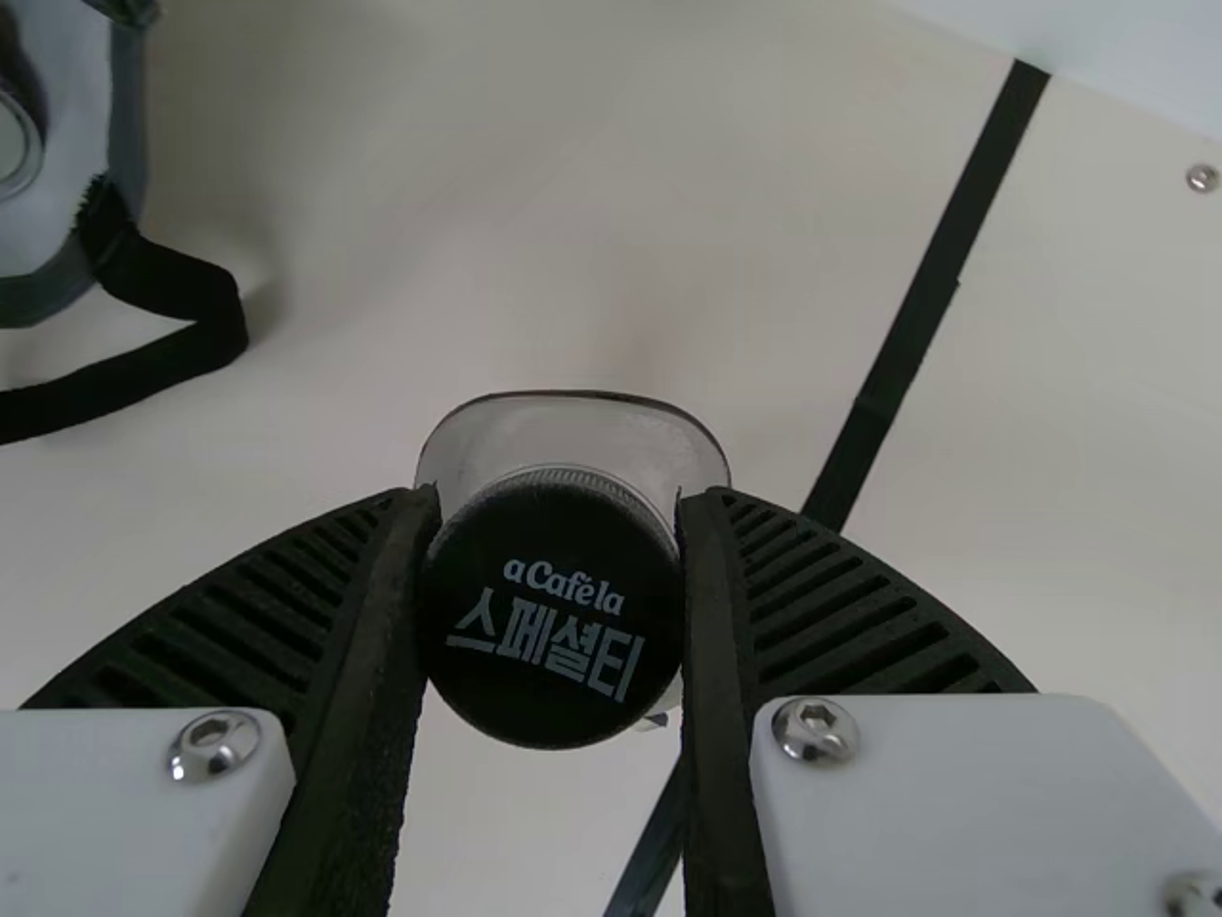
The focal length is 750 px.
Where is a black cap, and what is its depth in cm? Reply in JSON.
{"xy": [554, 591], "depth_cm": 9.9}
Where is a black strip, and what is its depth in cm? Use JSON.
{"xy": [936, 281], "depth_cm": 33.6}
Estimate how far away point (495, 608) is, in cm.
9.9
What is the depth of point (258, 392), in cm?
34.1
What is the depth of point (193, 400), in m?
0.342
